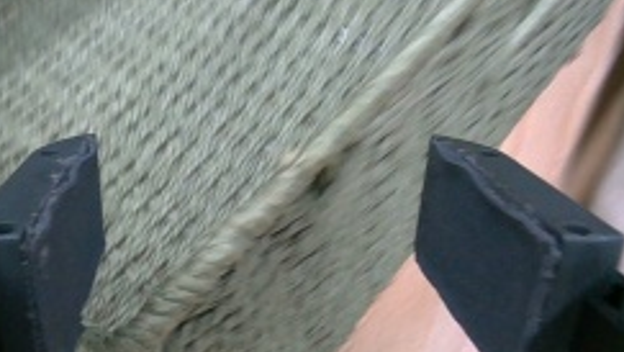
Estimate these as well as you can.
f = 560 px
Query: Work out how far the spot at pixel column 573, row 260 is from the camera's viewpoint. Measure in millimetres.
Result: 78 mm
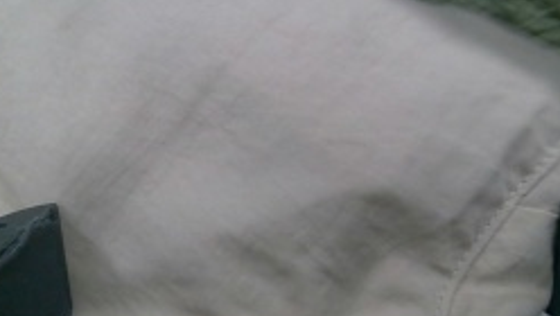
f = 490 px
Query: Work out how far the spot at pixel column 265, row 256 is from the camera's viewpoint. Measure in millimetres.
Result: 97 mm
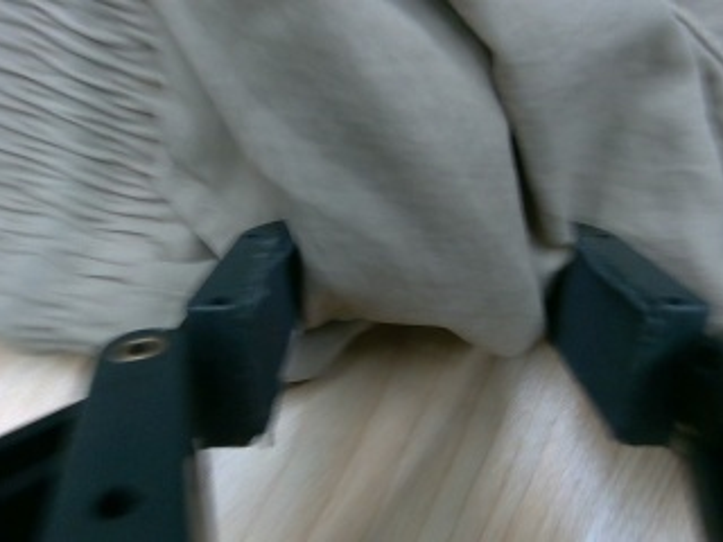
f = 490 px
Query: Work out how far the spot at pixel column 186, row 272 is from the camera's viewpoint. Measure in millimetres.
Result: 128 mm
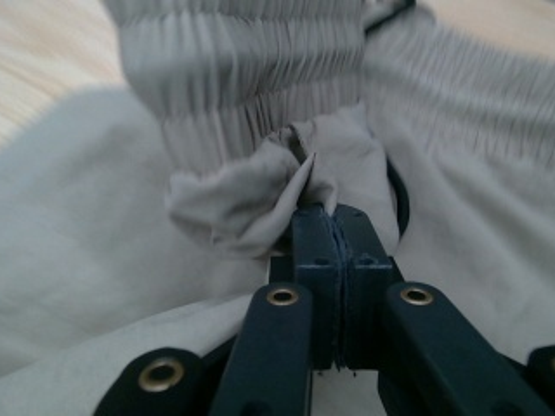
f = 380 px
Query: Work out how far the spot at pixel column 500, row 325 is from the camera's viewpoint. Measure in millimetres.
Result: 160 mm
